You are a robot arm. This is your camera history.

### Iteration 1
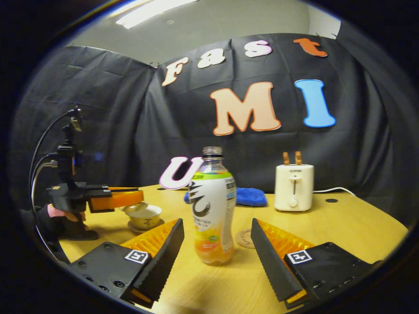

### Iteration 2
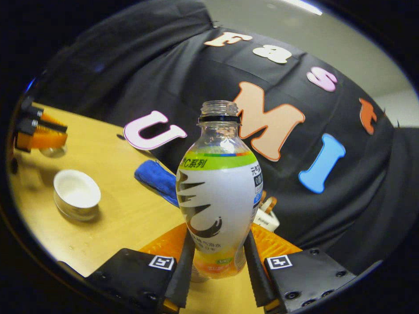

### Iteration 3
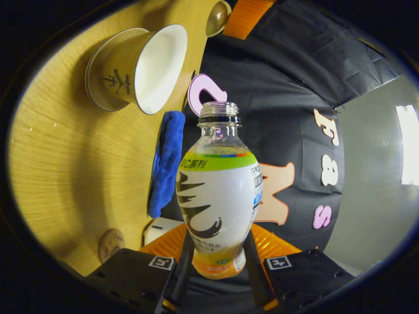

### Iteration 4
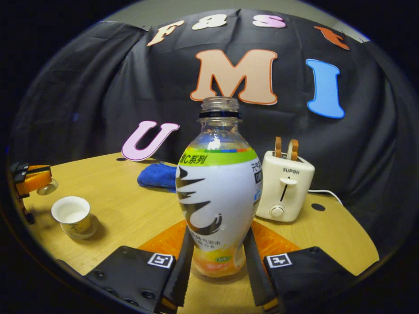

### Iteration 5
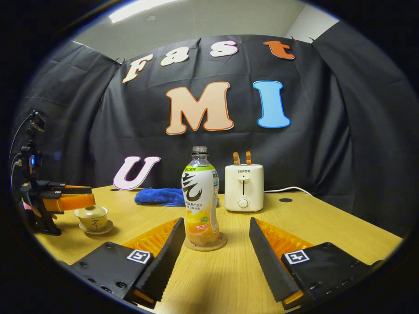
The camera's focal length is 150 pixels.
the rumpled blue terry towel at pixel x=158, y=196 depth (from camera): 482 mm.
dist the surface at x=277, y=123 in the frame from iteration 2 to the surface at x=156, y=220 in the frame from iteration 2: 678 mm.
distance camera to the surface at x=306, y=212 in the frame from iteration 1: 343 mm.
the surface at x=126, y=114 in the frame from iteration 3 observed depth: 175 mm.
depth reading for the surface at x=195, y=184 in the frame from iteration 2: 78 mm.
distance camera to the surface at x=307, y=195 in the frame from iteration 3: 709 mm.
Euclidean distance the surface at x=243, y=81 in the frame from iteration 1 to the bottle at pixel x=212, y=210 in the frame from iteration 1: 897 mm.
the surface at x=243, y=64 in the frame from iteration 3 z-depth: 808 mm.
